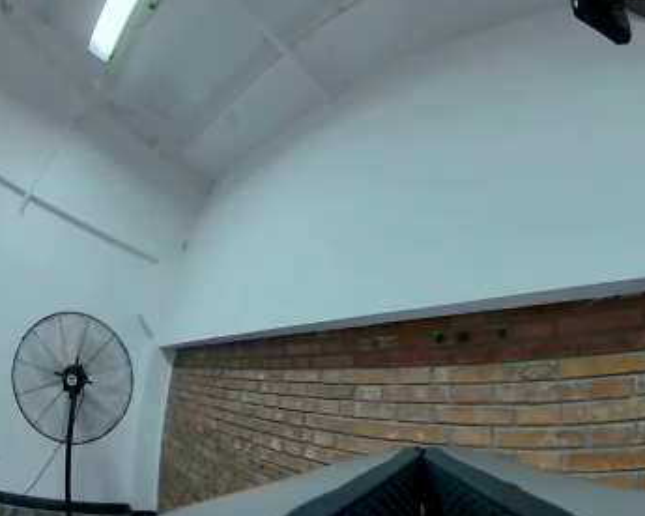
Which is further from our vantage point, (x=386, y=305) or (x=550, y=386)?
(x=386, y=305)

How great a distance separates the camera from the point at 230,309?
4.984ft

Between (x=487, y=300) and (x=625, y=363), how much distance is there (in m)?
0.390

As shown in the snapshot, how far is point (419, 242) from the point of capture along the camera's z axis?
836 millimetres

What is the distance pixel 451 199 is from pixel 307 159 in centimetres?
110.9

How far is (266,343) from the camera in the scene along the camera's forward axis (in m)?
1.392

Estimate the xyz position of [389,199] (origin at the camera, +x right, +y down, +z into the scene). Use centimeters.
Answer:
(23.9, -22.3, 103.9)

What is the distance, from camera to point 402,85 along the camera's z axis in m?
1.500

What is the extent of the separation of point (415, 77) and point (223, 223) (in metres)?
1.643

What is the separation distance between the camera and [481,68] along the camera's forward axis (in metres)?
1.131

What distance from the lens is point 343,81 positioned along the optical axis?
1970 millimetres

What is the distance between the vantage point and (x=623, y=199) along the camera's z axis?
449mm

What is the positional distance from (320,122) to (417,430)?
194.2 cm

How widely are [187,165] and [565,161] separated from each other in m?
3.207

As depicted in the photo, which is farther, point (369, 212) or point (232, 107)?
point (232, 107)

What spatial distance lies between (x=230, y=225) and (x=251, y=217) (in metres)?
0.296

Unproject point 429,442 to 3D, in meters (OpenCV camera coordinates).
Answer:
(0.269, 0.508, 0.634)

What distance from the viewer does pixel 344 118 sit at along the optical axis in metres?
1.728

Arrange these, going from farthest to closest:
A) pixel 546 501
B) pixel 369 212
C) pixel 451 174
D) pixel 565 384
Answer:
1. pixel 369 212
2. pixel 451 174
3. pixel 565 384
4. pixel 546 501

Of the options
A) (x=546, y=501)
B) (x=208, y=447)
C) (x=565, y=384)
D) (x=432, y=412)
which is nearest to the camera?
(x=546, y=501)

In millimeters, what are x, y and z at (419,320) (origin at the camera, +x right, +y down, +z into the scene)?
(305, 198, 853)

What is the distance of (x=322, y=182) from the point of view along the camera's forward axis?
146.7 cm

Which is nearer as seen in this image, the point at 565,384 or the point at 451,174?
the point at 565,384
